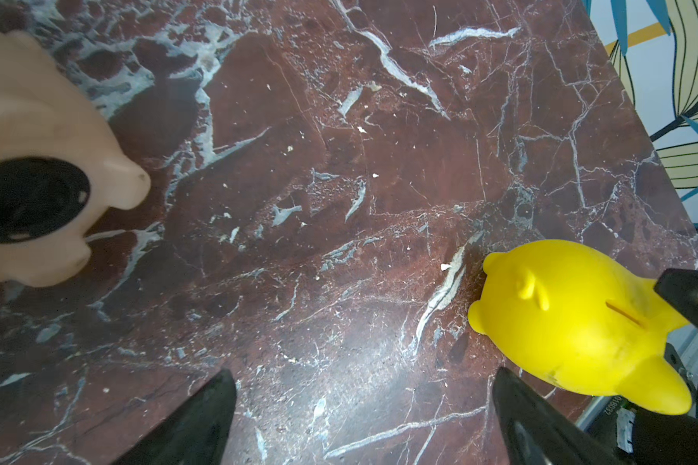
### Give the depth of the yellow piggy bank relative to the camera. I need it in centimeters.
about 15.9 centimetres

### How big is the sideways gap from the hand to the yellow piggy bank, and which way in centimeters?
right 13.1 centimetres

